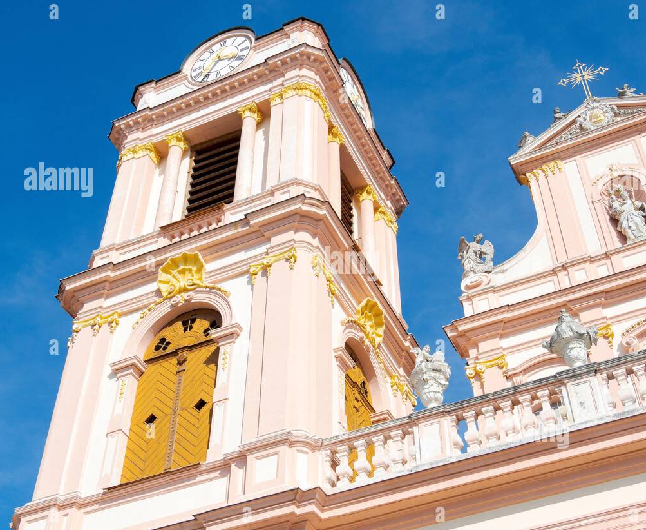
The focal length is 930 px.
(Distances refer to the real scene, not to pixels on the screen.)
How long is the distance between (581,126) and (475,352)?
19.9 feet

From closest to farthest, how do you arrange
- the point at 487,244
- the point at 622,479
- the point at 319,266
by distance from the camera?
1. the point at 622,479
2. the point at 319,266
3. the point at 487,244

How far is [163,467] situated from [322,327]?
3131 mm

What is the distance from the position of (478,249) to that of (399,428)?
22.7 ft

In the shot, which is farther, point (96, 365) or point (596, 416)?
point (96, 365)

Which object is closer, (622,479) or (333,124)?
(622,479)

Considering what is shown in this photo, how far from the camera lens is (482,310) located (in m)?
16.9

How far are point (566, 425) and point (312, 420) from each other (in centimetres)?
362

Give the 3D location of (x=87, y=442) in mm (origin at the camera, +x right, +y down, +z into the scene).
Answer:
(-3608, 2717, 14298)

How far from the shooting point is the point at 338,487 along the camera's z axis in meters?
11.6

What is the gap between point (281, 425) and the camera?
1243 centimetres

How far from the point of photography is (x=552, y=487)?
10.4 meters

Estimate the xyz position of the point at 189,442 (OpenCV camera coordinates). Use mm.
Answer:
(-1976, 2617, 13740)

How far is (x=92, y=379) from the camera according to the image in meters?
15.3

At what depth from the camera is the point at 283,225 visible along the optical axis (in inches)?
613

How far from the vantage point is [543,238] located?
17.9 m

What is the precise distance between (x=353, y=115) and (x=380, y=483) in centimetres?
1124

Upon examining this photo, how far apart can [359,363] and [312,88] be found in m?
5.95

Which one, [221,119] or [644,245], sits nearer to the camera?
[644,245]

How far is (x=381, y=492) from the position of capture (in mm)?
11071

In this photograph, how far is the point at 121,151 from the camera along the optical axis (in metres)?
20.5

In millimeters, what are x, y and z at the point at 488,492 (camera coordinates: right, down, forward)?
(1912, 2623, 10671)

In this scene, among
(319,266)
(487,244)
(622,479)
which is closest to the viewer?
(622,479)
